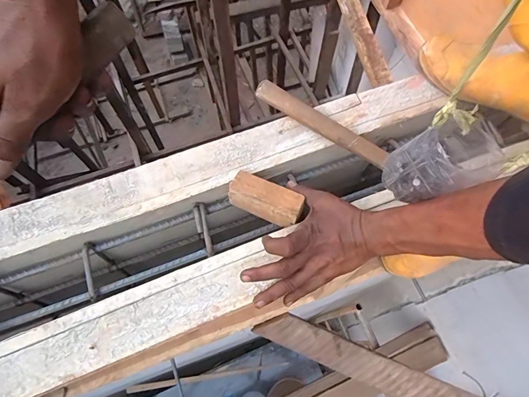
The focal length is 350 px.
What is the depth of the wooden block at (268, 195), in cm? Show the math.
Edge pixels: (228, 185), (305, 216)
True size ~ 11.6 cm
Size in pixels = sqrt((305 - 228)**2 + (216 - 185)**2) = 83 px
Depth = focal length * true size / size in pixels = 350 * 11.6 / 83 = 48.9 cm
